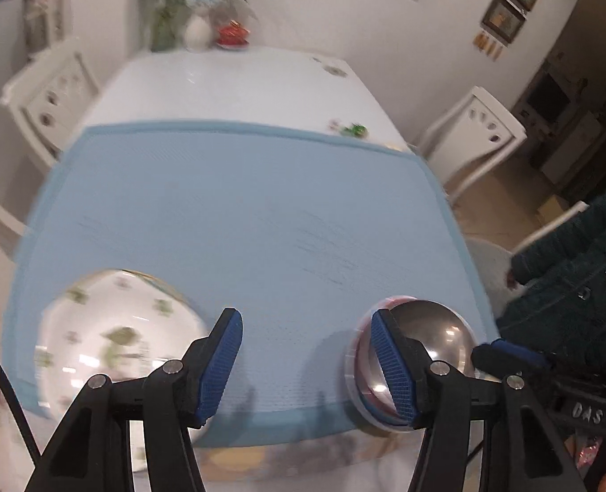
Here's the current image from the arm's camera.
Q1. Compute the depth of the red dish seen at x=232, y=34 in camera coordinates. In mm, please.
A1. The camera is 634 mm from the red dish seen at x=232, y=34.

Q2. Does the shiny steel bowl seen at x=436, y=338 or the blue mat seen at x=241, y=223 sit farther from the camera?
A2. The blue mat lies farther out.

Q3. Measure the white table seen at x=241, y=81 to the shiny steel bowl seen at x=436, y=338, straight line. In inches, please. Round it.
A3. 26 in

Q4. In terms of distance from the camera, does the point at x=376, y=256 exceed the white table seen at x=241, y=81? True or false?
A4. false

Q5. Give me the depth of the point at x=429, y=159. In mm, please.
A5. The depth is 1159 mm.

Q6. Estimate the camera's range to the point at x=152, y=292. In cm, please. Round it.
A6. 23 cm, roughly.

